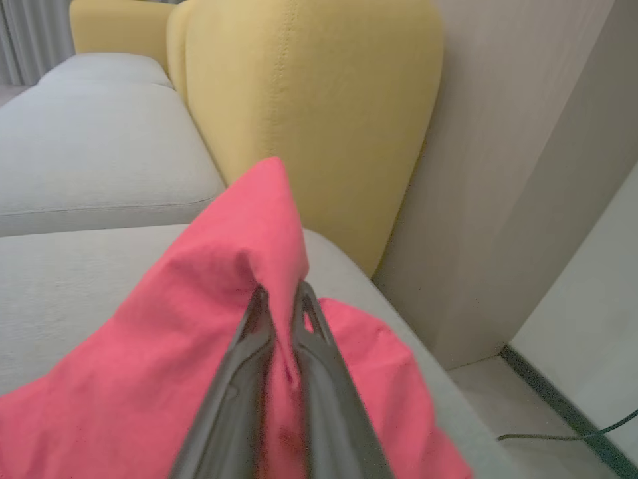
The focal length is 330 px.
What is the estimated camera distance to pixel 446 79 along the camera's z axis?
1.873 ft

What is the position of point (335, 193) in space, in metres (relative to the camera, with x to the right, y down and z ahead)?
(0.027, -0.078, 0.586)

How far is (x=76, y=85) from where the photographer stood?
1.081m

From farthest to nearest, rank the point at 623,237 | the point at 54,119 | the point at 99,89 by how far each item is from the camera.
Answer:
1. the point at 99,89
2. the point at 54,119
3. the point at 623,237

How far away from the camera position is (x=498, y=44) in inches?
19.53

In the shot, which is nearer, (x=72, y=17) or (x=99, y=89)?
(x=99, y=89)

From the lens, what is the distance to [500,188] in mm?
515

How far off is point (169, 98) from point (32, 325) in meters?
1.135

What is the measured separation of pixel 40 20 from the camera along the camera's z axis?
2.500m

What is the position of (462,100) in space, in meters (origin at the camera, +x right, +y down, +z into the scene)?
(0.220, -0.214, 0.552)

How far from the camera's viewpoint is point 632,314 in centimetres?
59.4

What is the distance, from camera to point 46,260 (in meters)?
0.298

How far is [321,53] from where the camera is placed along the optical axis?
45.9 cm

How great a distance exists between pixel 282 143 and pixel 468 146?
11.40 inches

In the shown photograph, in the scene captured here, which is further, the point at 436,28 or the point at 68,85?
the point at 68,85

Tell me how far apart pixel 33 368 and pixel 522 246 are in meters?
0.650

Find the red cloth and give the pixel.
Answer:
(172,346)

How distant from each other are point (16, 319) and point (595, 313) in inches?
33.77

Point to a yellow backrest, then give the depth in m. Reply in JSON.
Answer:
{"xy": [306, 113], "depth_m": 0.493}
